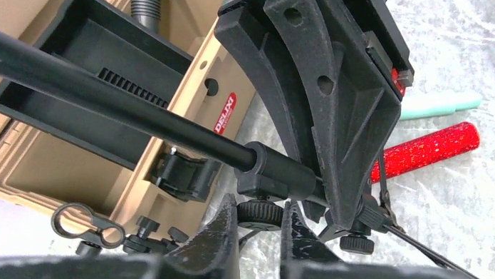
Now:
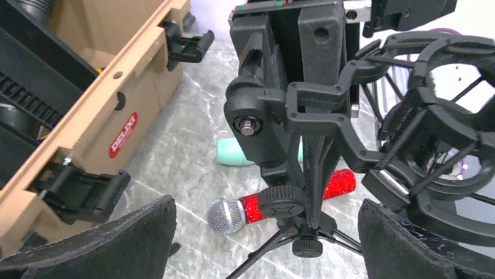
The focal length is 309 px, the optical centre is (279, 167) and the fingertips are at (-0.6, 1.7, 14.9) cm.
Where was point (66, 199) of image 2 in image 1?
[177, 182]
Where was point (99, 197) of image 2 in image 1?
[197, 180]
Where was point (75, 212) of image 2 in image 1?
[184, 193]
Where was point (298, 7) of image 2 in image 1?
out of view
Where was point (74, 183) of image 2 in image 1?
[182, 168]
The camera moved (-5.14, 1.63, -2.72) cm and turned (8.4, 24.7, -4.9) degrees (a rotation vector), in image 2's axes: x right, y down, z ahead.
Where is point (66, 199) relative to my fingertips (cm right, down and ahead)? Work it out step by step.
Same point in image 1: (177, 182)
Lens distortion: small
Corrected for the turn = (177, 182) rotated by (-8.4, -24.7, 4.9) degrees = (-17, 222)
Parallax in x = -17 - 66 = -83 px
Pixels from centre = -17 - 279 = -296 px
Depth = (focal length × move right - pixels from centre × move ahead) / parallax = (309 × (-5.14) - (-296) × (-2.72)) / (-83) = (-1588.26 - 805.12) / (-83) = -2393.38 / (-83) = 28.8 cm
Right of the camera ≈ -20.1 cm
Down from the camera ≈ 3.0 cm
Offset = (right, down, depth) - fingertips = (-20.1, 3.0, 28.8) - (-0.6, 1.7, 14.9) = (-19.5, 1.3, 13.9) cm
Between the fingers? no
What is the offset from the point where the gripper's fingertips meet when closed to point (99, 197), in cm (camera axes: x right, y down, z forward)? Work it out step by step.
Same point in image 1: (197, 180)
Lens distortion: small
Corrected for the turn = (197, 180) rotated by (-8.4, -24.7, 4.9) degrees = (17, 220)
Parallax in x = 17 - 99 = -82 px
Pixels from centre = 17 - 279 = -262 px
Depth = (focal length × move right - pixels from centre × move ahead) / parallax = (309 × (-5.14) - (-262) × (-2.72)) / (-82) = (-1588.26 - 712.64) / (-82) = -2300.9 / (-82) = 28.1 cm
Right of the camera ≈ -16.7 cm
Down from the camera ≈ 2.7 cm
Offset = (right, down, depth) - fingertips = (-16.7, 2.7, 28.1) - (-0.6, 1.7, 14.9) = (-16.1, 1.0, 13.2) cm
Between the fingers? no
